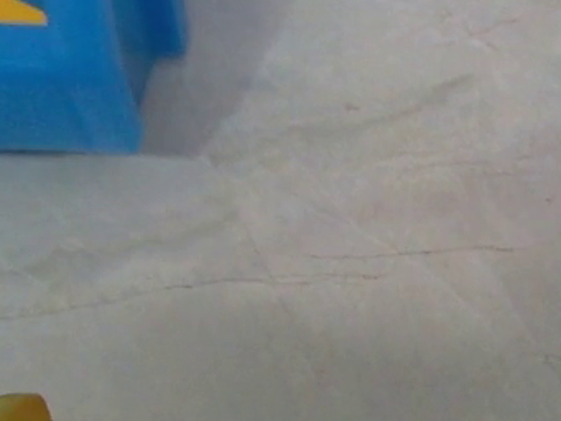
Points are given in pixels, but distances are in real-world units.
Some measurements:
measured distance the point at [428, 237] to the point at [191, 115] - 8.8 centimetres.
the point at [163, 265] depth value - 18.7 centimetres.
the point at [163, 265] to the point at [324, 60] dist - 9.4 centimetres.
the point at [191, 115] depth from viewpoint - 21.7 centimetres.
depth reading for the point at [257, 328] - 17.4 centimetres.
